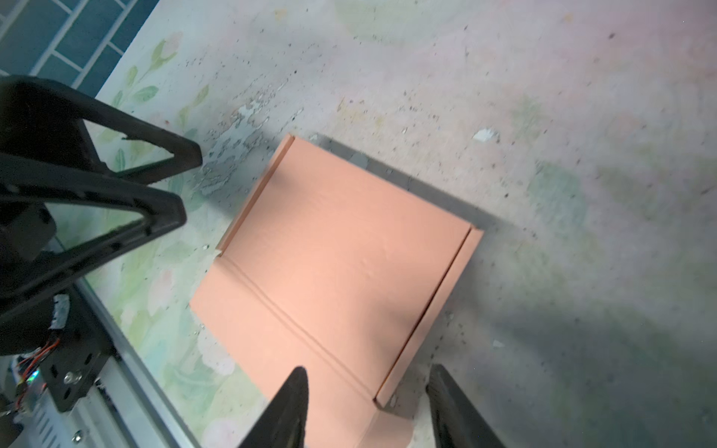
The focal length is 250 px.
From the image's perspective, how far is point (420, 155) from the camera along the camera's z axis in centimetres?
20.2

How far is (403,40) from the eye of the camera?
0.238 m

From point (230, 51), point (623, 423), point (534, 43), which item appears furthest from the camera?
point (230, 51)

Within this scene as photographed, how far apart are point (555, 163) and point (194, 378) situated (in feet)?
1.055

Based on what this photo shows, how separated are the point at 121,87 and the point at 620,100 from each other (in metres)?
0.595

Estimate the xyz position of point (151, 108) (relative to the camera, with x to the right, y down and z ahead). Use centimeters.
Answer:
(-29.0, -16.1, 34.4)

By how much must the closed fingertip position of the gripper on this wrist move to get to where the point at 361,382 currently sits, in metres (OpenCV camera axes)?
(-0.001, 0.023, 0.040)

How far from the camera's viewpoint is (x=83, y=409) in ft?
0.799

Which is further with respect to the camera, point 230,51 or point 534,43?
point 230,51

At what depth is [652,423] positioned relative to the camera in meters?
0.127

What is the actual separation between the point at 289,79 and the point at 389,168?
160 mm

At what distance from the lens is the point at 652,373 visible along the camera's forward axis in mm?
131

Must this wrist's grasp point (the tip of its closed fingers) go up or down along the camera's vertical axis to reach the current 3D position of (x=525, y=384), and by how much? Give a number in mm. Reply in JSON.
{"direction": "down", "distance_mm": 31}

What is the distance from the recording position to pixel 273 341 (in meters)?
0.155

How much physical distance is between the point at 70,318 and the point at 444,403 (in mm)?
392

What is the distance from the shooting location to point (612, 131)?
16.5cm

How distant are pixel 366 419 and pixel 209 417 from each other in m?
0.155

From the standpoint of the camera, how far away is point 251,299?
0.168 m

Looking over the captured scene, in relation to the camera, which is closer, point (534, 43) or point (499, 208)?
point (499, 208)

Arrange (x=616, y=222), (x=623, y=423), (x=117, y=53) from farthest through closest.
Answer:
(x=117, y=53) → (x=616, y=222) → (x=623, y=423)

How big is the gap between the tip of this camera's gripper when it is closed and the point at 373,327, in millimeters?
45

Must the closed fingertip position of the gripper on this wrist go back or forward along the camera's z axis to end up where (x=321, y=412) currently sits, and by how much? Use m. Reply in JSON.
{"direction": "forward", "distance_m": 0.043}

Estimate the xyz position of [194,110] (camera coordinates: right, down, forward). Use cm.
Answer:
(-21.1, -14.4, 31.3)

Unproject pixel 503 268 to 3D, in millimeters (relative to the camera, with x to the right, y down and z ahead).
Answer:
(90, 21, 164)

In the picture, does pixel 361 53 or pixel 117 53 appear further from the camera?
pixel 117 53

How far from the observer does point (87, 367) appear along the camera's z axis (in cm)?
24.6

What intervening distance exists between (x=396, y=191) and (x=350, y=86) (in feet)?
0.474
